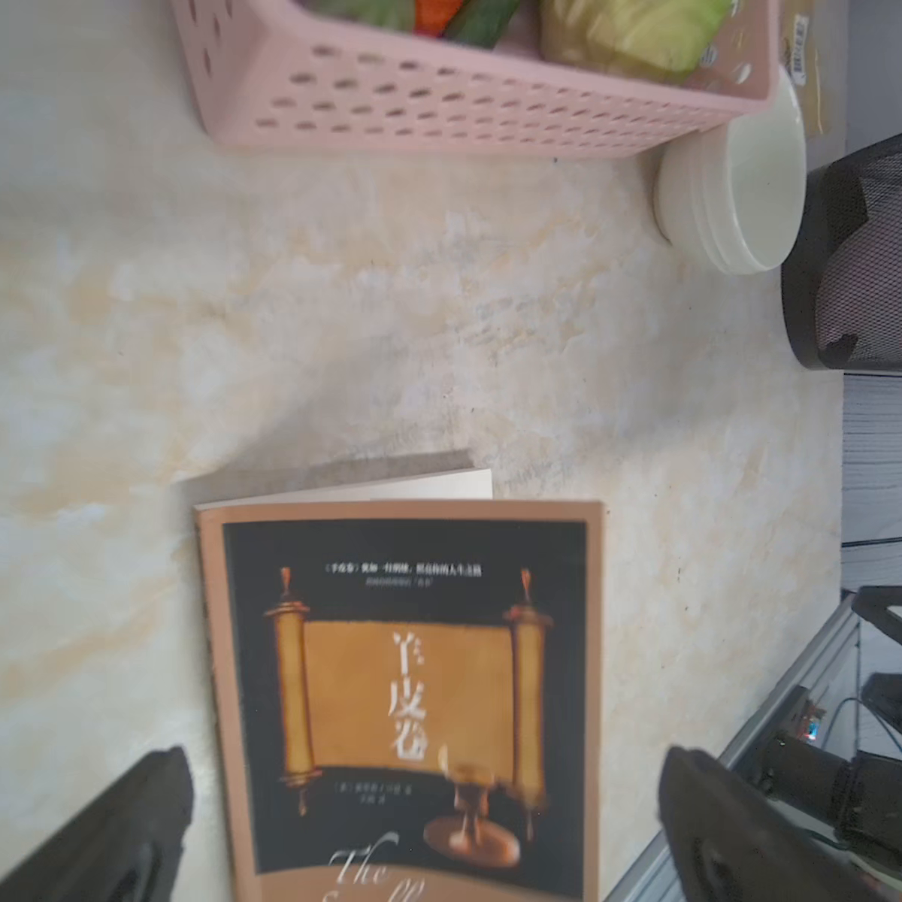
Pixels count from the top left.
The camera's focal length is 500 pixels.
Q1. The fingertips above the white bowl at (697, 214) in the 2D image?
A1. no

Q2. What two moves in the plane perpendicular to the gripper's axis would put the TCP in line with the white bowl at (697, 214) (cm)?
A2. 17.6 to the right / 7.8 up

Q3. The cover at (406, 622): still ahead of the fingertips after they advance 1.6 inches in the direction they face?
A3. yes

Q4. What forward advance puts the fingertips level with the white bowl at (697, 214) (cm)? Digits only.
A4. 27.2

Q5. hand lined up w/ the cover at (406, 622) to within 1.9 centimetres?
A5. no

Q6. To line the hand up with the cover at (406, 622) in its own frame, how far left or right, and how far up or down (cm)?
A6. 0.1 to the right / 4.4 down

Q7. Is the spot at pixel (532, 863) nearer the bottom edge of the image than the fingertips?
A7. yes

